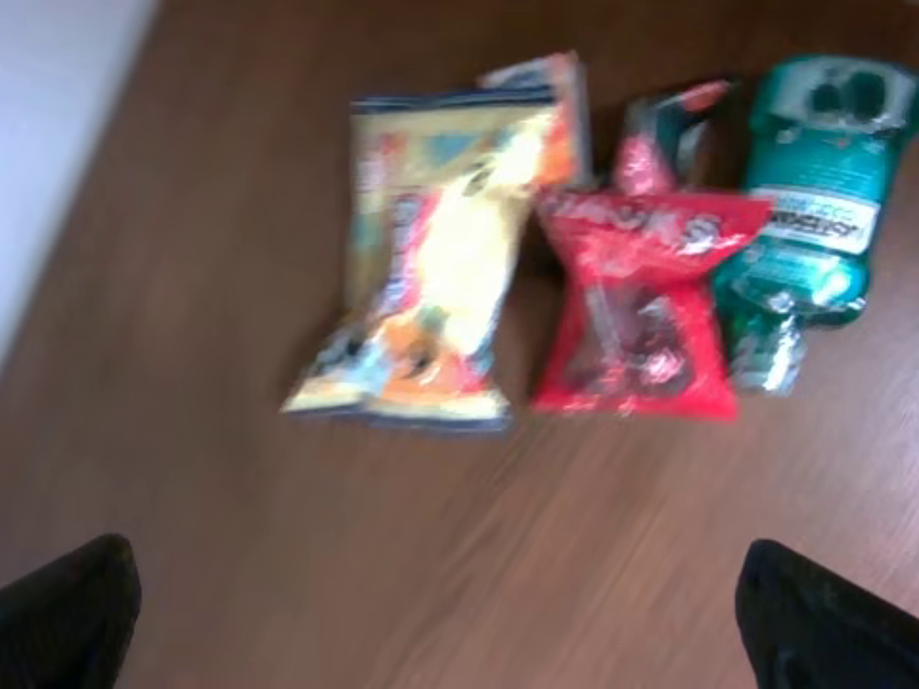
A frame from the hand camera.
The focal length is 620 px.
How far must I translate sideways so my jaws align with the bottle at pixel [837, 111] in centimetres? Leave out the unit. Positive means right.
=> +20.5
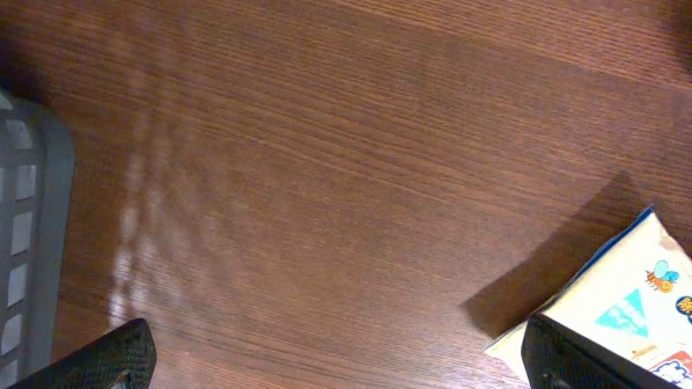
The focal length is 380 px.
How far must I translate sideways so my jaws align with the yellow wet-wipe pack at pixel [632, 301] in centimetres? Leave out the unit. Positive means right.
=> +18.5
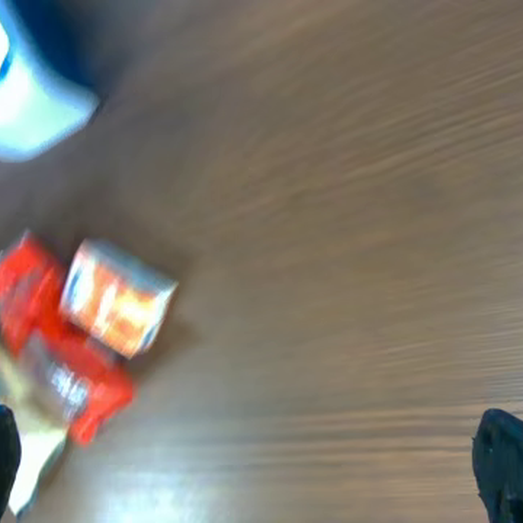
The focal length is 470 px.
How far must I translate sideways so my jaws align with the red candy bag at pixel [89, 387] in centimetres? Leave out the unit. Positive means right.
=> -11.1
